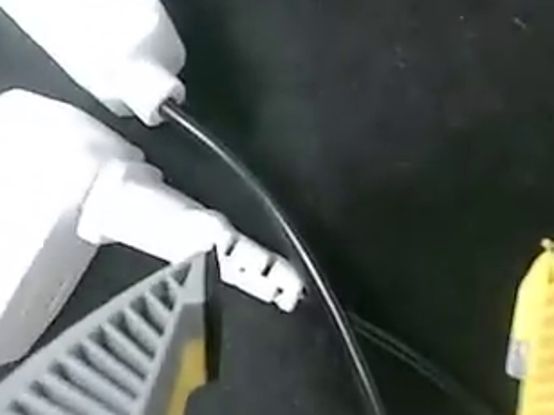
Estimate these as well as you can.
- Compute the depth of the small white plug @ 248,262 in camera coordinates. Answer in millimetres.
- 137 millimetres.
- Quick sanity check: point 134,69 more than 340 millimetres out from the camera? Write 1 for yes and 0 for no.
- 0
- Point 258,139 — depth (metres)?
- 0.151 metres.
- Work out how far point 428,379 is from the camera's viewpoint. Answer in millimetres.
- 140 millimetres.
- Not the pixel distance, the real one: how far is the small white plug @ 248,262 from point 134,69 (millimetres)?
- 38 millimetres.
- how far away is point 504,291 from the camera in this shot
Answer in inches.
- 5.4 inches.
